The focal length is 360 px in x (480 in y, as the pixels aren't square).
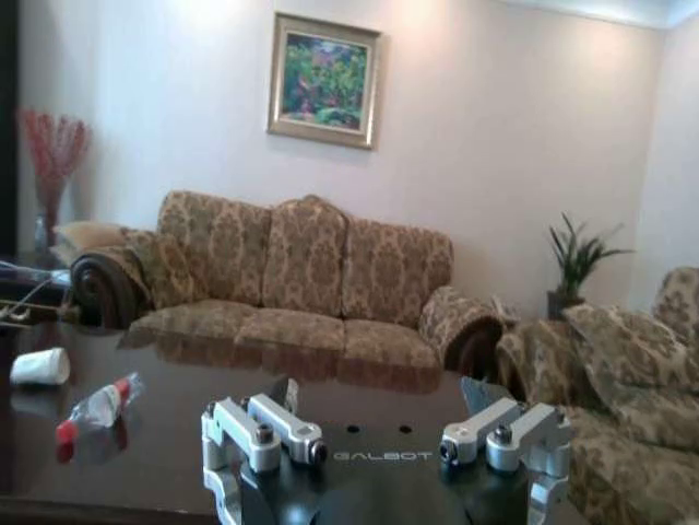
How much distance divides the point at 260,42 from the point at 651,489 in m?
2.90

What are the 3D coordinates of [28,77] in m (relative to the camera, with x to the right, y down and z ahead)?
(-2.417, -1.062, 2.628)

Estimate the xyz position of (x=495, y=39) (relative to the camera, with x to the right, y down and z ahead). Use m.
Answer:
(1.108, -1.340, 2.774)

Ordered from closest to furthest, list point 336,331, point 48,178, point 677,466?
1. point 677,466
2. point 336,331
3. point 48,178

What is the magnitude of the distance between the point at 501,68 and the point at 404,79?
775 millimetres

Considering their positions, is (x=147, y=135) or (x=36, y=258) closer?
(x=36, y=258)

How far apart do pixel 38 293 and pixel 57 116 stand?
52.42 inches

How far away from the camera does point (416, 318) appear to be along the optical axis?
248.5 centimetres

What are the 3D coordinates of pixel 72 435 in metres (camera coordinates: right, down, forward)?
(-0.616, 0.275, 0.770)

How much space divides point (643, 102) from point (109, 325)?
12.964 feet

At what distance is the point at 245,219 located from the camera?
249.3cm

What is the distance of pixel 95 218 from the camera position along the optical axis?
8.889 feet

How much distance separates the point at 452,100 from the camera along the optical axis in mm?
2787

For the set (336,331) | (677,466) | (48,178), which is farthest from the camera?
(48,178)

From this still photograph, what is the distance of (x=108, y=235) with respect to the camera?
231.6 centimetres

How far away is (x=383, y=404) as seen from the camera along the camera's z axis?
3.852 feet

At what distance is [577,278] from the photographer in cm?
263.7

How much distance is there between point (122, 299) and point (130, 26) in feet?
5.66

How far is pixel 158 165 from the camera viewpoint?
2.71m

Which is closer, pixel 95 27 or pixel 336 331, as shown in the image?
pixel 336 331

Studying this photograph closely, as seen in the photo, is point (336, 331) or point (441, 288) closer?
point (336, 331)

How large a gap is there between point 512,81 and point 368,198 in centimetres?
133.4

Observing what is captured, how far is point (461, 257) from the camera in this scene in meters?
2.86
